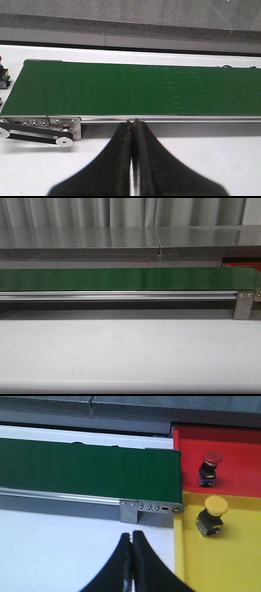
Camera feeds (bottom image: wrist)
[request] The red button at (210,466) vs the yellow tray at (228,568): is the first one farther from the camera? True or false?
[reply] True.
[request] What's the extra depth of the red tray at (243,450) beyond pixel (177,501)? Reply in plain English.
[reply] by 0.204 meters
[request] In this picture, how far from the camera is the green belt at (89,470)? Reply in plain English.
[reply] Its depth is about 0.420 meters.
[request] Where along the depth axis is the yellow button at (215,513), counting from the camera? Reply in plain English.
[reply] Looks like 0.346 meters.
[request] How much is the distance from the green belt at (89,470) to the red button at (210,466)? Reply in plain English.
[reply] My estimate is 0.248 meters.
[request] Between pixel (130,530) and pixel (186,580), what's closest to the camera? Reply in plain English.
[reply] Pixel (186,580).
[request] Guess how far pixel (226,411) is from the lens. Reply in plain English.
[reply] Somewhere near 0.528 meters.
